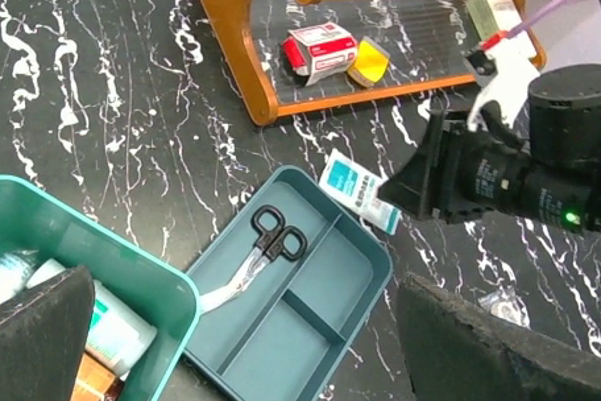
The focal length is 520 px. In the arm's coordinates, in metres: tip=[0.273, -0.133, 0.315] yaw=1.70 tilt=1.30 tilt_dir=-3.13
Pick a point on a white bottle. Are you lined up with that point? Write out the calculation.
White bottle: pixel (120, 337)
Where the gripper would land, going straight down: (97, 372)
Gap right in the picture ≈ 0.012 m
Gap up in the picture ≈ 0.026 m
Picture right, in the arm's axes = (cos(yaw), sin(yaw)) = (cos(1.70), sin(1.70)) = (-0.129, 0.992)
Picture up, in the arm's axes = (-sin(yaw), cos(yaw)) = (-0.992, -0.129)
Move = gap right * picture right + gap up * picture up = 0.012 * (-0.129, 0.992) + 0.026 * (-0.992, -0.129) = (-0.027, 0.009) m
Goal = tip + move = (0.273, -0.133) + (-0.027, 0.009) = (0.246, -0.124) m
Distance to move = sqrt((-0.027)^2 + 0.009^2) = 0.028 m
Lined up (within 0.02 m)? 0.028 >= 0.02, so no
